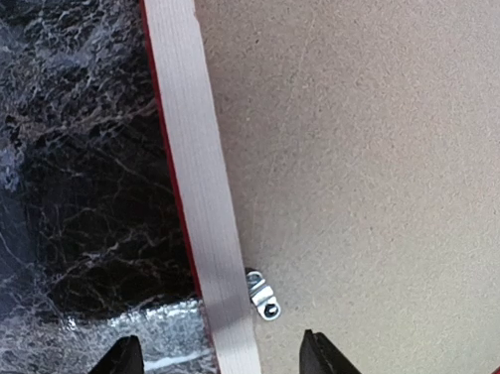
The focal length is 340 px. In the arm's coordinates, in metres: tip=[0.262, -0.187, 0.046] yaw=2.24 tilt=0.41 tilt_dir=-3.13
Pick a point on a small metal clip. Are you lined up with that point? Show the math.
Small metal clip: at (260, 294)
Spot straight below the gripper: (202, 311)
Offset right in the picture ≈ 0.024 m
Offset up in the picture ≈ 0.003 m
Picture right, in the arm's axes = (cos(yaw), sin(yaw)) = (cos(2.24), sin(2.24)) = (-0.620, 0.784)
Picture up, in the arm's axes = (-sin(yaw), cos(yaw)) = (-0.784, -0.620)
Move = offset right · picture right + offset up · picture up = 0.024 · (-0.620, 0.784) + 0.003 · (-0.784, -0.620) = (-0.017, 0.017) m
Goal = tip + move = (0.262, -0.187) + (-0.017, 0.017) = (0.245, -0.170) m
Length of the move = √((-0.017)² + 0.017²) = 0.024 m
Lined up (within 0.02 m)? 0.024 ≥ 0.02, so no
